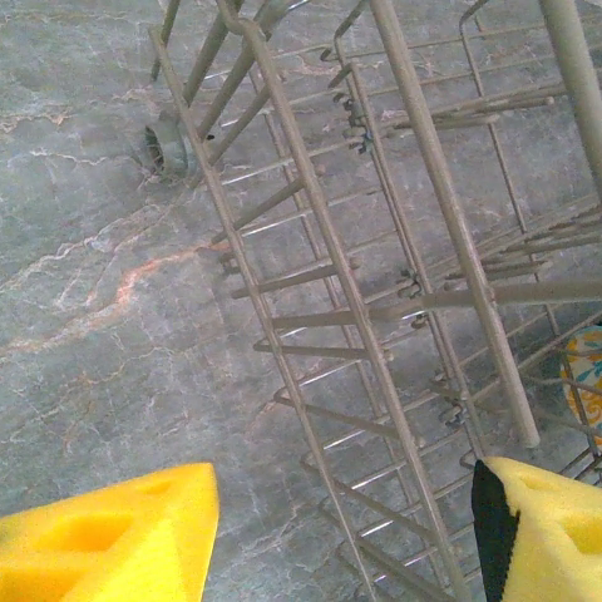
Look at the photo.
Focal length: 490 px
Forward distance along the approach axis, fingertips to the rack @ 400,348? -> Roughly 23.1 cm.
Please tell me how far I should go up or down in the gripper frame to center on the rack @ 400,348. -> Down by 10.9 cm.
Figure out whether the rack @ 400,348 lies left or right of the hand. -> Right.
